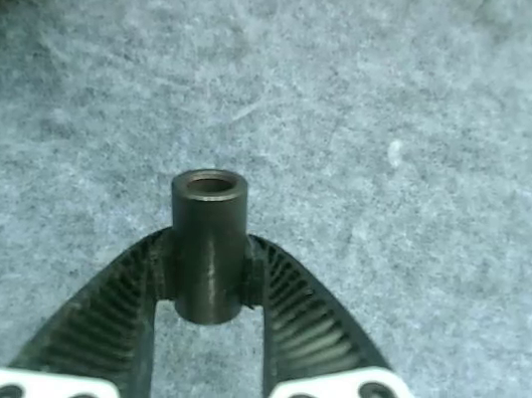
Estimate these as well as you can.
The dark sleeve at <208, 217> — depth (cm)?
10.4 cm
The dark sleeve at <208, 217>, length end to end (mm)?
39 mm
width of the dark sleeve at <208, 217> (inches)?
0.7 in
